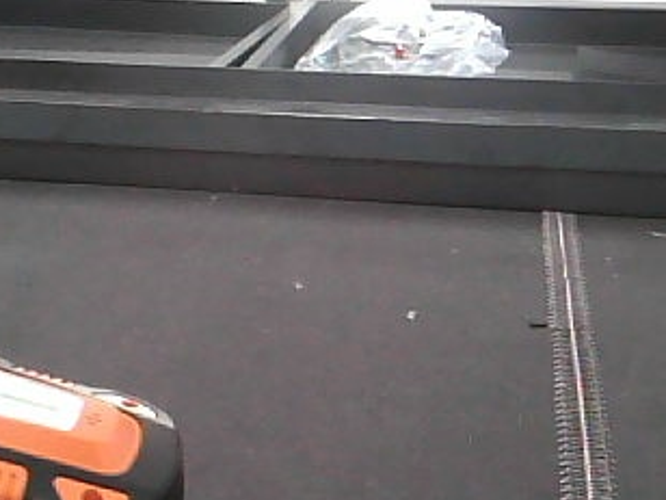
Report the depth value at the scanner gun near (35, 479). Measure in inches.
Somewhere near 12.7 in.
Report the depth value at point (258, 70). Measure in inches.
Somewhere near 47.0 in.
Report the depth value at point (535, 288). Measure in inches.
Somewhere near 31.3 in.
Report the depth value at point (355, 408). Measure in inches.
Somewhere near 25.6 in.
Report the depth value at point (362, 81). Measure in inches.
Somewhere near 46.0 in.
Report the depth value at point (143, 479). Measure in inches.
Somewhere near 13.1 in.
